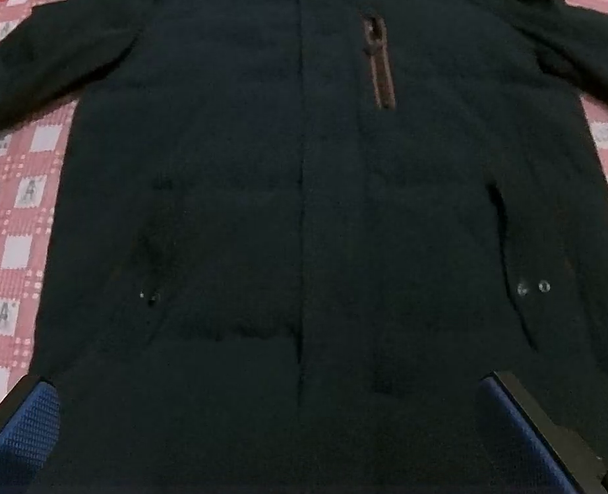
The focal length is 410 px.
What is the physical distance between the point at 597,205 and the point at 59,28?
0.720 metres

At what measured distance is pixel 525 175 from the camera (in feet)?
1.332

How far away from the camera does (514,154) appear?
414 millimetres

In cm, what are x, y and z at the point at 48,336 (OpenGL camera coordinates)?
(-25.3, -9.4, -36.2)

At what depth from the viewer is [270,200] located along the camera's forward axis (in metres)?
0.414

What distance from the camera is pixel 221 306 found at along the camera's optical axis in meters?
0.383

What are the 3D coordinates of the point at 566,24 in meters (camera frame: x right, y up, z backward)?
(0.374, 0.297, -0.445)

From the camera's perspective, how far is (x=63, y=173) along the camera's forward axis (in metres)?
0.427

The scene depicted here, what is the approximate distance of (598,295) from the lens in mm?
362

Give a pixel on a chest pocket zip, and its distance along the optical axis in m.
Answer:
(378, 64), 0.451 m

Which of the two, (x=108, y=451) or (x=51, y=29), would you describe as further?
(x=51, y=29)

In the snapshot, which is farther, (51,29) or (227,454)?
(51,29)

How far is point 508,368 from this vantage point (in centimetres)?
34.8

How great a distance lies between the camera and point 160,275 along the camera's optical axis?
1.297 feet

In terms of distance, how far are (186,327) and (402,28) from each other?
1.394 ft

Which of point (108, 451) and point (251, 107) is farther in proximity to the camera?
point (251, 107)

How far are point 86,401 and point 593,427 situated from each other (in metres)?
0.484

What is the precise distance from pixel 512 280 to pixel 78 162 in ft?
1.585
